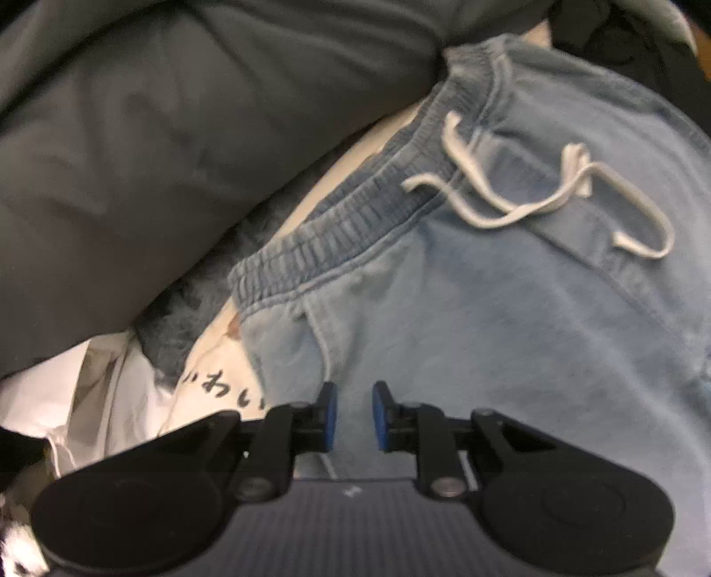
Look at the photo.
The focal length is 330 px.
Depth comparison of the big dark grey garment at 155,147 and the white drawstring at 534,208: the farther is the white drawstring.
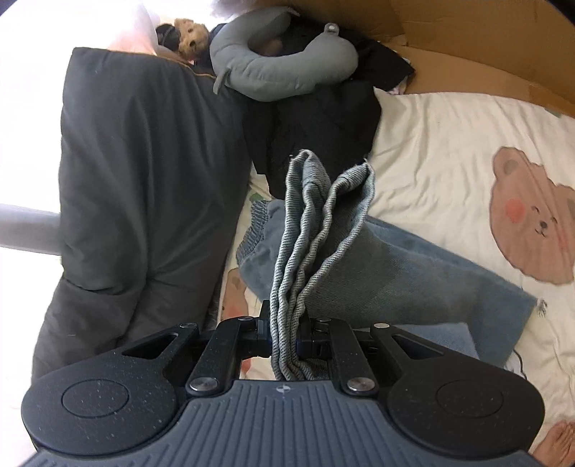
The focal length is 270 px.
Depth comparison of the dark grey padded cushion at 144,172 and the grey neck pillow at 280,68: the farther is the dark grey padded cushion.
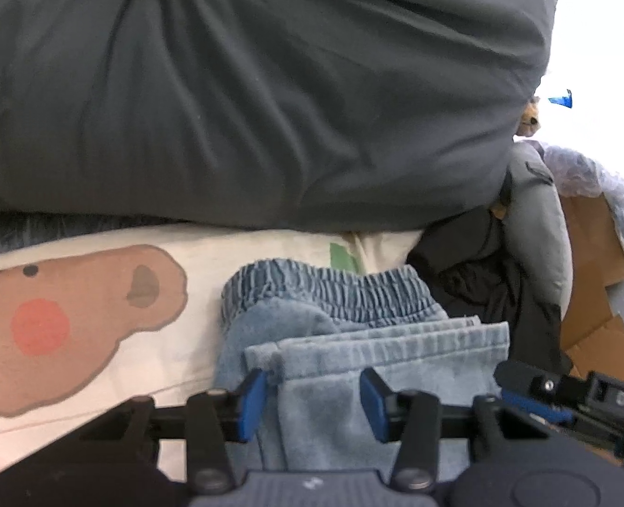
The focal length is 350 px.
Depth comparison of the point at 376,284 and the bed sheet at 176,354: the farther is the point at 376,284.
